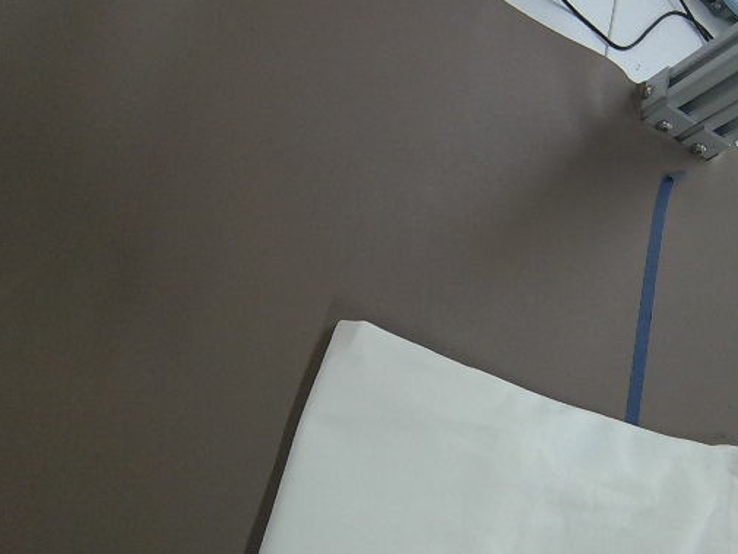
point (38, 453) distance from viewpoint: 0.264 m
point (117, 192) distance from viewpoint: 0.306 m
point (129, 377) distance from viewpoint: 0.285 m
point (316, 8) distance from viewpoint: 0.379 m
